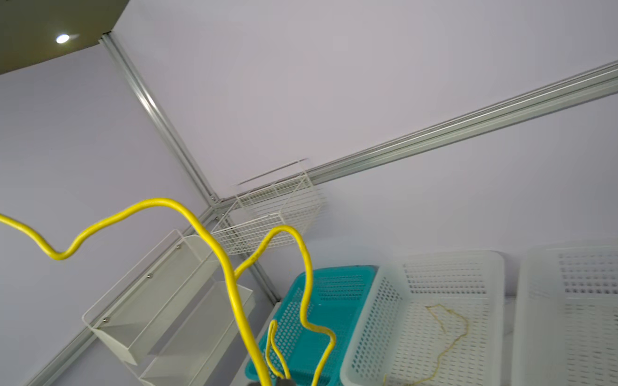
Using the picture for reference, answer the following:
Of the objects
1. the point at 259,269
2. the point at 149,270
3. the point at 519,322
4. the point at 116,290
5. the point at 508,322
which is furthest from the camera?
the point at 259,269

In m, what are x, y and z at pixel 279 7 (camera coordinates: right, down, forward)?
(-0.062, -0.330, 0.626)

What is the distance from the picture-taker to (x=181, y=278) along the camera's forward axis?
2.710ft

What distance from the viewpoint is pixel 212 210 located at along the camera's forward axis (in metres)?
0.977

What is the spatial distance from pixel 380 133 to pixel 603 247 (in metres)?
0.422

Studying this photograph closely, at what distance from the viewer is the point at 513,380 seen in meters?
0.486

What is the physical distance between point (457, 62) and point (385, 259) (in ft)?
1.517

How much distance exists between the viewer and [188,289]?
2.348ft

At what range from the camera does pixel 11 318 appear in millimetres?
542

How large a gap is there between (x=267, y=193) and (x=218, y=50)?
0.361m

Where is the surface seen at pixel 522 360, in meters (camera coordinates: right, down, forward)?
(0.314, 0.238, 0.503)

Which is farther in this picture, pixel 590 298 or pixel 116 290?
pixel 116 290

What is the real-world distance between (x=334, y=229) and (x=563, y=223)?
17.99 inches

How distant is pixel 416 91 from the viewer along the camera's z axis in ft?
2.018

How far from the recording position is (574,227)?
2.075ft

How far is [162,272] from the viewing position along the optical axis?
795 millimetres

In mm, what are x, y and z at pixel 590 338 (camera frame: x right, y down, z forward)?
(471, 236, 588)

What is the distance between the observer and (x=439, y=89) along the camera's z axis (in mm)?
599

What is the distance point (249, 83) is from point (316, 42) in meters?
0.185

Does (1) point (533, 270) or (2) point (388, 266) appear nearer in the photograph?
(1) point (533, 270)

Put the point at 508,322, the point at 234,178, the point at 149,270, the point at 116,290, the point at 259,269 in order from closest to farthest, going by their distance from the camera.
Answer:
the point at 508,322, the point at 116,290, the point at 149,270, the point at 234,178, the point at 259,269

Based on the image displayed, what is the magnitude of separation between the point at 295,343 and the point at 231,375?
0.815 ft

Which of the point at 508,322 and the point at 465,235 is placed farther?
the point at 465,235
